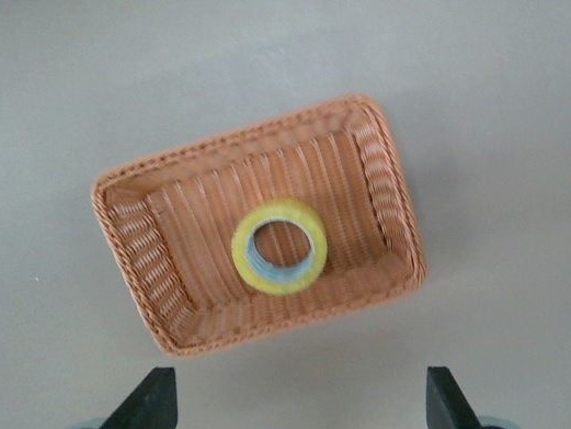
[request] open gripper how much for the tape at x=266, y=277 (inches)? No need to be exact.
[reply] 4in
